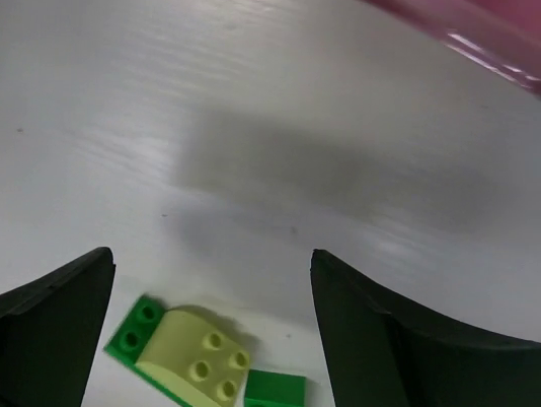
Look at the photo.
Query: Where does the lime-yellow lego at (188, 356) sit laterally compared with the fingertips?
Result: 11 millimeters to the left
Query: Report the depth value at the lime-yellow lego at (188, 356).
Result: Approx. 185 millimeters
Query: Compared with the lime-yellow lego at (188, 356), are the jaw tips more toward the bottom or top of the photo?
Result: Top
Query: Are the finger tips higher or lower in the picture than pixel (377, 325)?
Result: Higher
